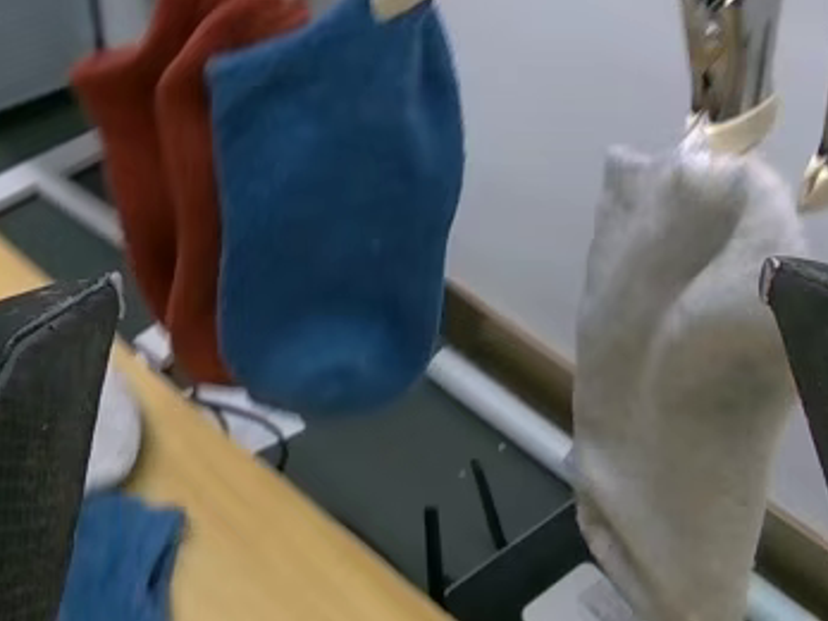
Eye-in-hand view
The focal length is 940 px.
Question: I want to know how far the blue sock at (335, 115) is from the camera. Give it in millimetres.
Answer: around 322 mm

Question: The blue sock at (335, 115) less wide than 120 mm? Return a boolean.
Answer: true

